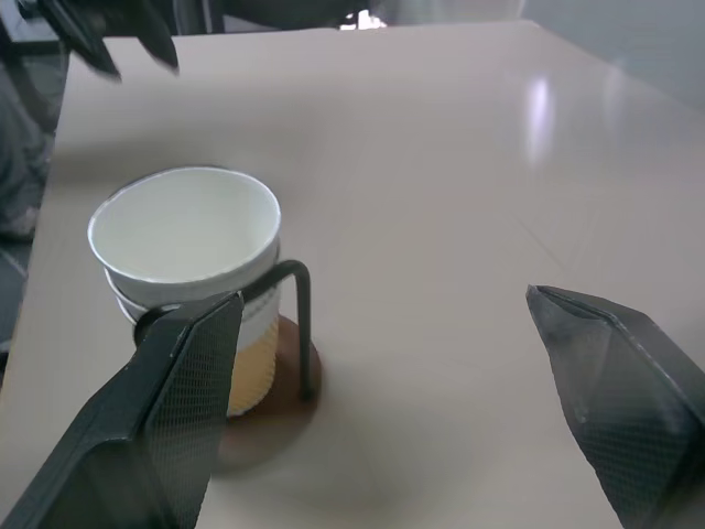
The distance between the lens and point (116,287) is seventeen centimetres.
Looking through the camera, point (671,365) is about six centimetres away.
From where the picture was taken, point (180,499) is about seven centimetres away.
